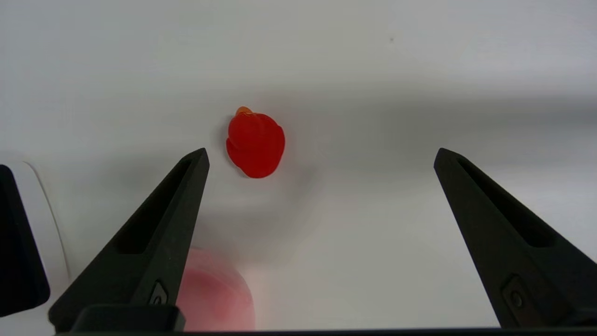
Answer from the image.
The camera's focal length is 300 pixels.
What's the range from the camera to the spot at x=373, y=312?
9.9 inches
Guess how far the spot at x=459, y=285 is from the lens.
9.5 inches
How far off is the spot at x=65, y=186 from whoever took this picture?
11.1 inches
